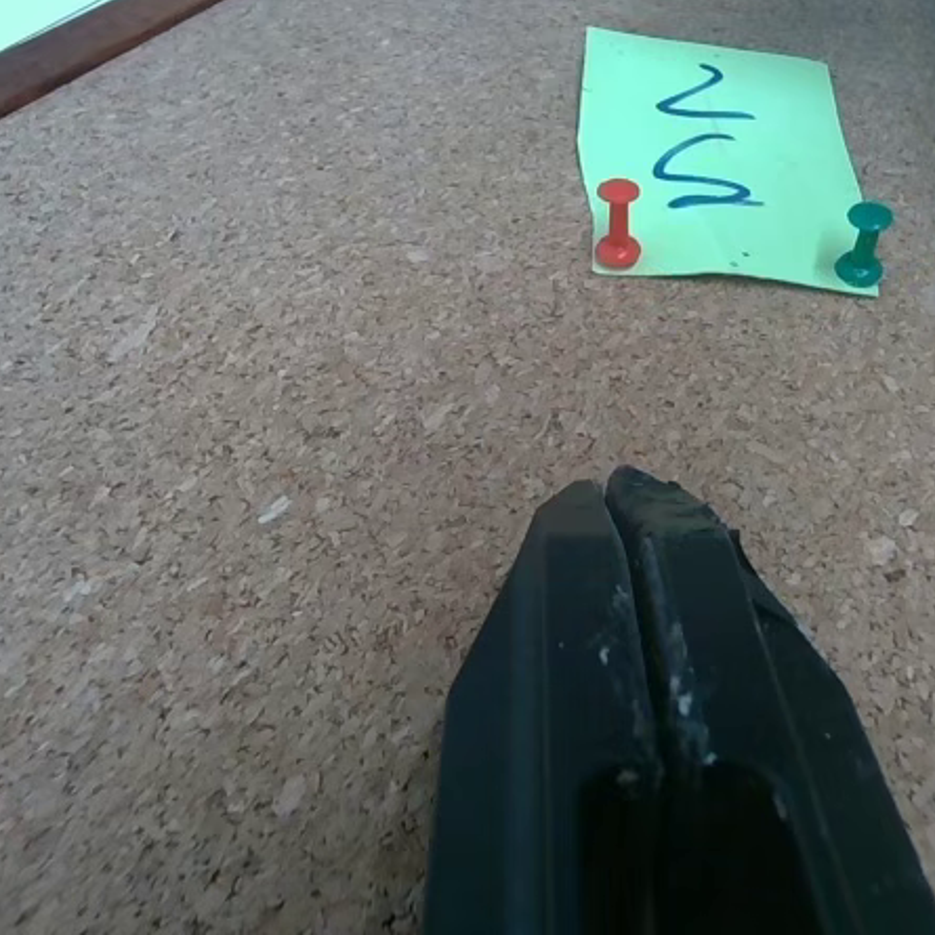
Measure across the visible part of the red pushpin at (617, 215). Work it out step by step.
Physical size ≈ 1.5 cm
Opposite edges: (617, 179), (617, 269)
Apparent size = 269 − 179 = 90 px
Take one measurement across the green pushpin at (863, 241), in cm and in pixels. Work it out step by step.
Physical size ≈ 1.4 cm
Opposite edges: (855, 287), (871, 202)
Apparent size = √((871 − 855)² + (287 − 202)²) = 86 px
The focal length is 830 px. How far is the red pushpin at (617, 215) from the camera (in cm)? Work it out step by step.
Distance = focal length × physical size / apparent size = 830 × 1.5 / 90 = 13.8 cm
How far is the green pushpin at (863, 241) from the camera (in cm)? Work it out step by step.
Distance = focal length × physical size / apparent size = 830 × 1.4 / 86 = 13.5 cm
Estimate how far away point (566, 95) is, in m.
0.175
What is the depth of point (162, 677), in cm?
9.2
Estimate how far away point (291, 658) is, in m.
0.093
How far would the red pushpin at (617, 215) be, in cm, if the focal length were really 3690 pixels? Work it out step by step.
Distance = focal length × physical size / apparent size = 3690 × 1.5 / 90 = 61.5 cm
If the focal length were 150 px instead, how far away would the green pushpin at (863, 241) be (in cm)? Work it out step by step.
Distance = focal length × physical size / apparent size = 150 × 1.4 / 86 = 2.4 cm
